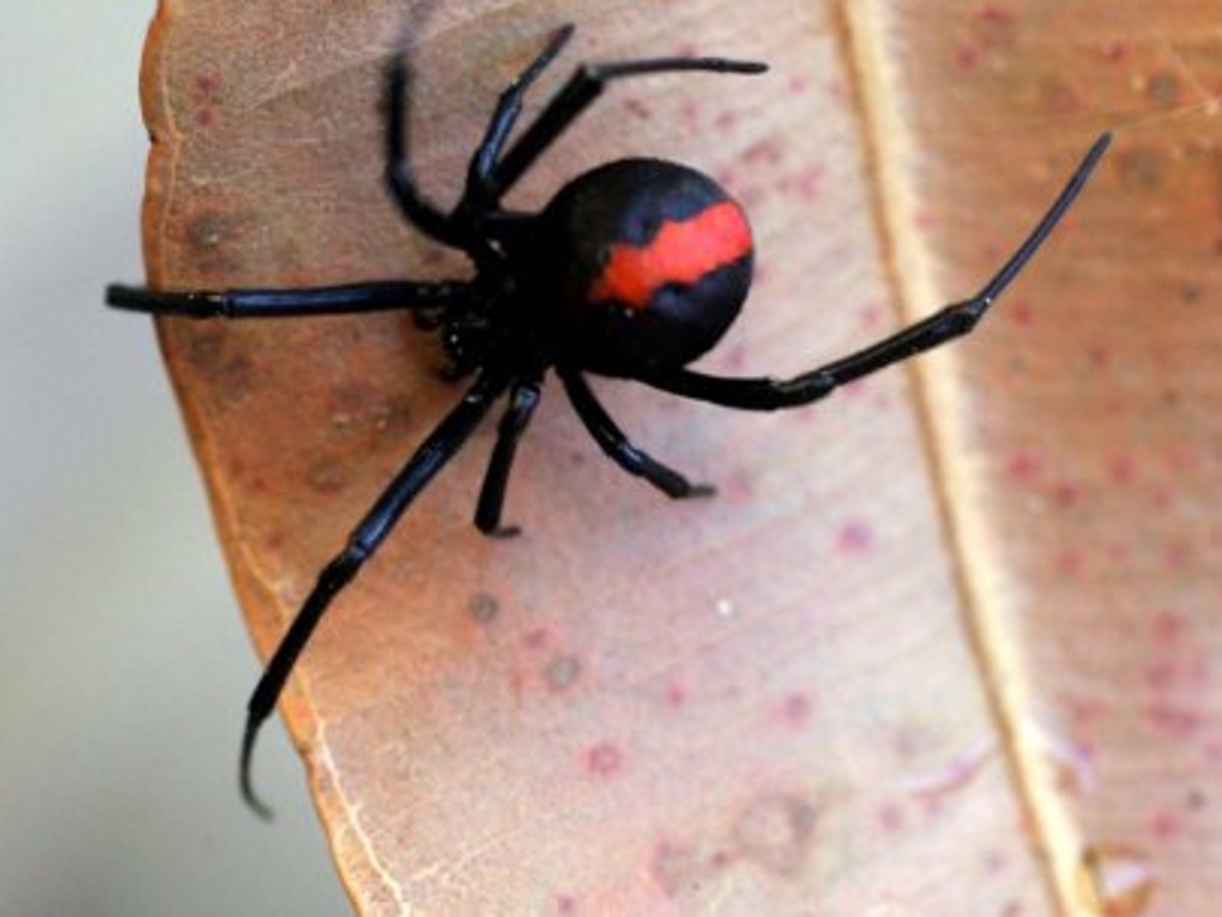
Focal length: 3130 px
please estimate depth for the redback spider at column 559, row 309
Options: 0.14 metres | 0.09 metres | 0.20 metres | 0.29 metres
0.14 metres

